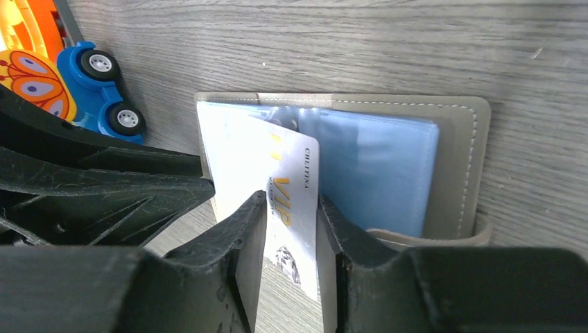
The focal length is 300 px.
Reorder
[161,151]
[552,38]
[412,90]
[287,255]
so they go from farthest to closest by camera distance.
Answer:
1. [161,151]
2. [287,255]
3. [412,90]
4. [552,38]

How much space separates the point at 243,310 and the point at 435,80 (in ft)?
0.320

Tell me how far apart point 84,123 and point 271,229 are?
0.180m

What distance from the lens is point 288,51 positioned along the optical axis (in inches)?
5.40

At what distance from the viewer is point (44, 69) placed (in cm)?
21.9

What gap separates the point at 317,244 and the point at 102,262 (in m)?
0.107

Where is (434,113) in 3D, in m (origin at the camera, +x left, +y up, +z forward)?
(-0.050, 0.019, 0.107)

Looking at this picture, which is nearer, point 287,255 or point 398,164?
point 398,164

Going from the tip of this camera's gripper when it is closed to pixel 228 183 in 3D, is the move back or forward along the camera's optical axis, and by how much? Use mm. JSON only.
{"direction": "forward", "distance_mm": 37}

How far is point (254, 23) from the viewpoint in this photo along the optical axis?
143 millimetres

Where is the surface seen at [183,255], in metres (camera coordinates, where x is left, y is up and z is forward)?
(0.028, -0.022, 0.074)

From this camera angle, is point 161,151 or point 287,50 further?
point 161,151

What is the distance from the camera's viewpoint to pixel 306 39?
0.129m

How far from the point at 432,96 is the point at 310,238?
0.085m

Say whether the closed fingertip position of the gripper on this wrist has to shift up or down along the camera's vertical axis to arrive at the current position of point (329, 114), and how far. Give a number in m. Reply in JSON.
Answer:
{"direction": "up", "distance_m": 0.040}

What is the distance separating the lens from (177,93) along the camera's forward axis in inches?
8.01

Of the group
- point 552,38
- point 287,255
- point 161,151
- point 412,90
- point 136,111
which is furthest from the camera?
point 136,111

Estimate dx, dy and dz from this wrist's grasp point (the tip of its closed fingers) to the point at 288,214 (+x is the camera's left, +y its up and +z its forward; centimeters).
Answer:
(0.0, -0.7, 0.4)

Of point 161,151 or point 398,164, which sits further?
point 161,151

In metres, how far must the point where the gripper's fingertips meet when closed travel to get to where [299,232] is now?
0.017

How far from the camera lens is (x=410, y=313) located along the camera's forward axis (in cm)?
3.8

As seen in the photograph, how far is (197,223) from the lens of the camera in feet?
0.825

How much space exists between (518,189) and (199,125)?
0.574 feet

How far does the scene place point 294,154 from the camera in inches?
5.43

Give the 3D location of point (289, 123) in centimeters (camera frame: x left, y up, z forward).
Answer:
(0.3, 2.1, 14.3)

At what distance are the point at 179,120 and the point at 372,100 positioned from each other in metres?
0.147

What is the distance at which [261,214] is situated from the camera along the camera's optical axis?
133mm
